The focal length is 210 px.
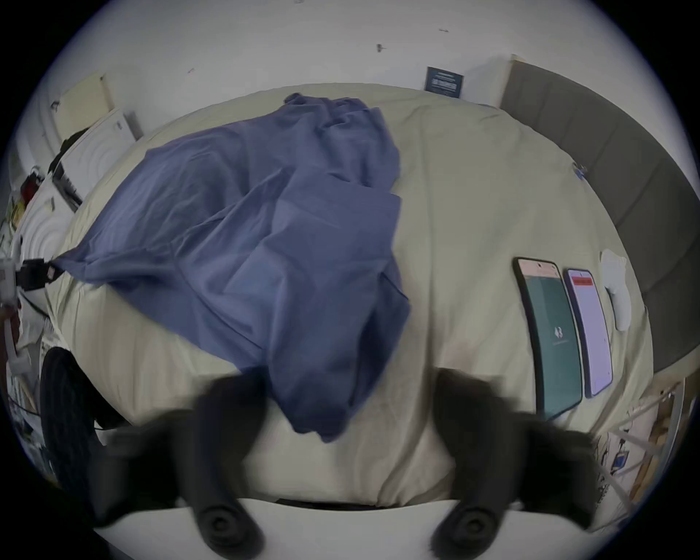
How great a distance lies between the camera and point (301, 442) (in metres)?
0.105

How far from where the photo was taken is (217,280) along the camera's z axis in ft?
0.652

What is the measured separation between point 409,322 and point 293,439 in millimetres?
116

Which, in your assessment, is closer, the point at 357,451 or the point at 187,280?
the point at 357,451

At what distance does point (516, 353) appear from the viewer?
123mm

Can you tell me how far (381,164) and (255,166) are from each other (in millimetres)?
210

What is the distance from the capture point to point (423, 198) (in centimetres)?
19.7

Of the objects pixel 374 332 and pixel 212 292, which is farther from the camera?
pixel 212 292

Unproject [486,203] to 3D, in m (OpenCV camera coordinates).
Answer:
(0.159, -0.089, 0.196)

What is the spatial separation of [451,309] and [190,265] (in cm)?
28.4

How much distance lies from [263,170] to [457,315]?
325 millimetres

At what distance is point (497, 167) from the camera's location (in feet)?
0.774

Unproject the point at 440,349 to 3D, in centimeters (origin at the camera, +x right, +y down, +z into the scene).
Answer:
(6.3, 4.8, 13.0)

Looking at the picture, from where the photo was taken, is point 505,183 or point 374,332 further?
point 505,183

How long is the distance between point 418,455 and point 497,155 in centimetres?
42.1

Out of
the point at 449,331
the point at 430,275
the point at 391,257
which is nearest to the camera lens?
the point at 449,331

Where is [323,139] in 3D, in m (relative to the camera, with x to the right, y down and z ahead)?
(-0.036, -0.194, 0.242)

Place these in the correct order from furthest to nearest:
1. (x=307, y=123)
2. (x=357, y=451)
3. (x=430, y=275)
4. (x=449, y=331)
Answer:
(x=307, y=123) → (x=430, y=275) → (x=449, y=331) → (x=357, y=451)

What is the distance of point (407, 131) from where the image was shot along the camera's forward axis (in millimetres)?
276

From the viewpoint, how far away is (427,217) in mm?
184

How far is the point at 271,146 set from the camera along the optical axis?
304 mm

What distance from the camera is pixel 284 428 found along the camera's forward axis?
11.4cm
